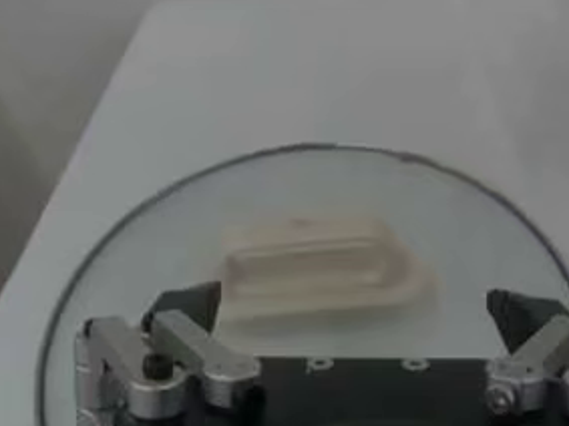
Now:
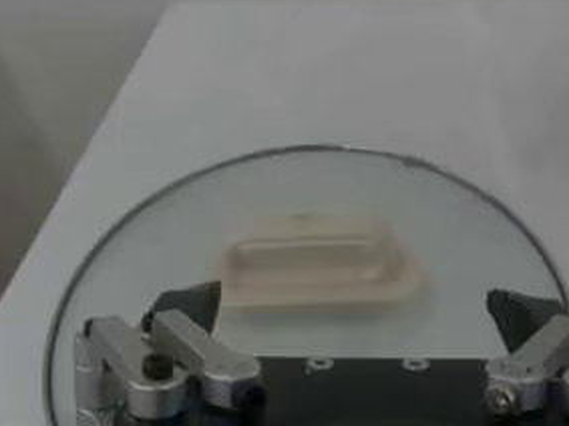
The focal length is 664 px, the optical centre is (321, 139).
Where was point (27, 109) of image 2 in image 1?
[8, 117]
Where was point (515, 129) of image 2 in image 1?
[512, 119]
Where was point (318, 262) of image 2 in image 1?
[318, 266]
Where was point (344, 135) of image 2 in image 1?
[337, 132]
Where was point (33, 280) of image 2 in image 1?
[20, 297]
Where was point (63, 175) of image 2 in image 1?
[48, 184]
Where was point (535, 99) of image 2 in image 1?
[530, 87]
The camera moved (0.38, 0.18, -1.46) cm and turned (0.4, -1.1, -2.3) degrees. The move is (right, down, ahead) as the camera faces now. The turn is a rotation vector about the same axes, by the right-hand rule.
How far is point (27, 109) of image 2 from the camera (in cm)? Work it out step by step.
Match in image 1: (8, 117)
Lens distortion: small
Corrected for the turn = (8, 117) rotated by (-0.4, 1.1, 2.3) degrees = (25, 110)
Shift in x = 25 - 27 = -2 px, too small to triangulate
Estimated depth: about 77.5 cm
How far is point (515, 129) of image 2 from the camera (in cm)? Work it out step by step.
Match in image 1: (512, 119)
Lens distortion: small
Corrected for the turn = (512, 119) rotated by (-0.4, 1.1, 2.3) degrees = (526, 132)
Shift in x = 526 - 515 = 11 px
Pixels from centre = 526 - 321 = 205 px
Depth = (focal length * move right - pixels from centre * move ahead) / shift = (664 * 0.38 - 205 * (-1.46)) / 11 = (252.32 - (-299.3)) / 11 = 551.62 / 11 = 50.1 cm
